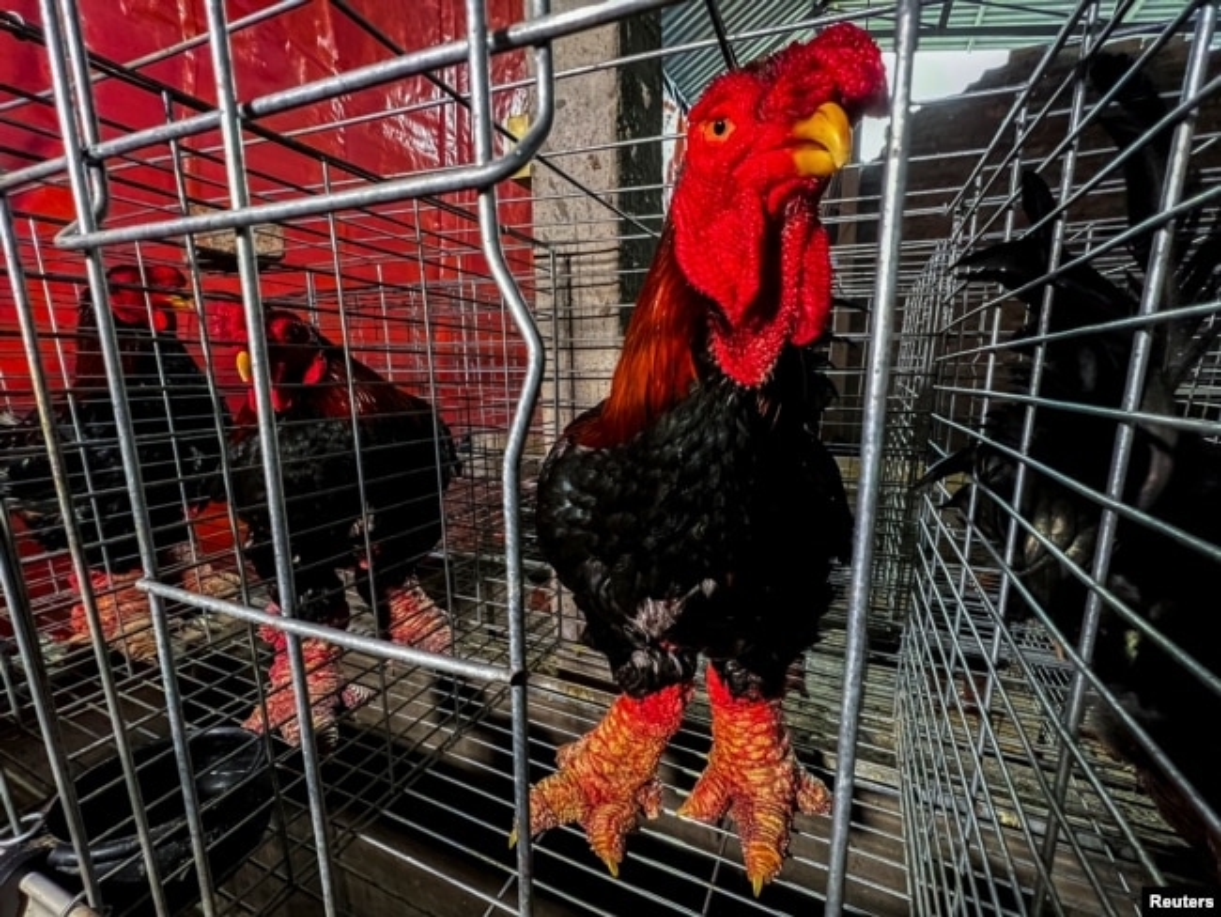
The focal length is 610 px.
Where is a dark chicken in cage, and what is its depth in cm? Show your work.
Position in the image: (710, 468)
Edges: (613, 867), (778, 55)
Span in pixels = √((778 − 613)² + (867 − 55)²) = 829 px
Real span ≈ 58.0 cm
Distance from the camera = focal length × real span / span in pixels = 610 × 58.0 / 829 = 42.7 cm
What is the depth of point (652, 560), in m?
0.426
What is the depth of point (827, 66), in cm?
36.2
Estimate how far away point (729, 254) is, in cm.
38.5
